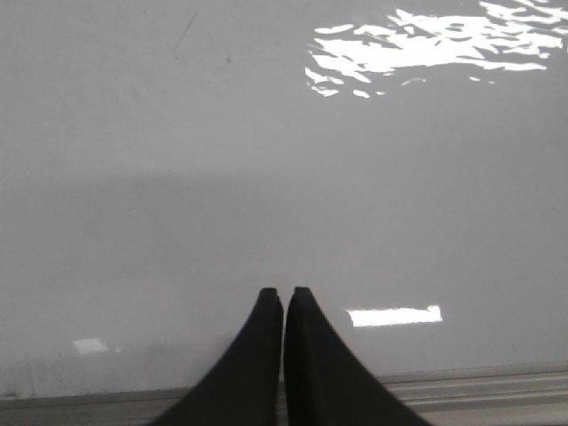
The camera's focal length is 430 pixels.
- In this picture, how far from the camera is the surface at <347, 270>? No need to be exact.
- 15 cm
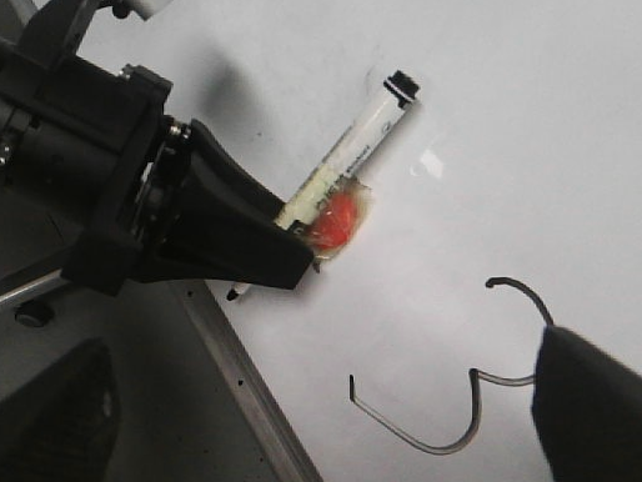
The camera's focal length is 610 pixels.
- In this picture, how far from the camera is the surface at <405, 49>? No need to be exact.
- 28 cm
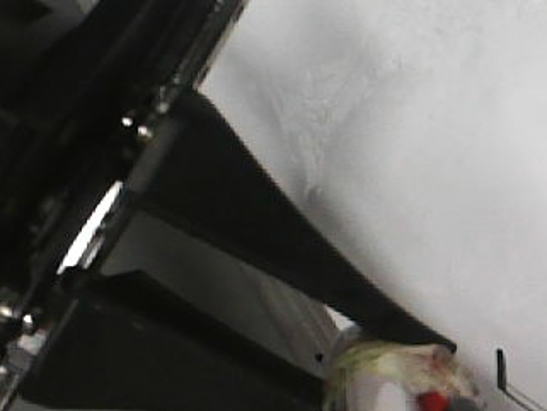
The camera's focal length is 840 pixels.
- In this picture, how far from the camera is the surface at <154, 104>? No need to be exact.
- 17 cm
